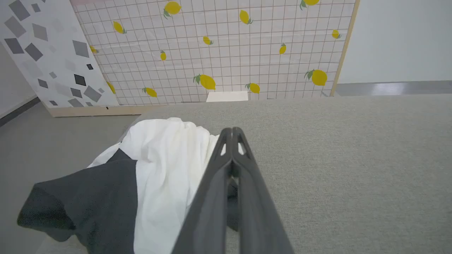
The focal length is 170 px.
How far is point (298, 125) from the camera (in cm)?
33.4
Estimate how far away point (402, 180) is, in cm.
22.1
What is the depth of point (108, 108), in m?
1.098
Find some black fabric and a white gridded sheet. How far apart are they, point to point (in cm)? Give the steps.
Black fabric: at (82, 205), depth: about 15.8 cm
White gridded sheet: at (242, 60), depth: about 86.7 cm
Difference across the image: about 44.1 cm
Depth difference = 86.7 - 15.8 = 70.9 cm
Total distance = sqrt(difference across the image^2 + depth difference^2) = sqrt(44.1^2 + 70.9^2) = 83.5 cm
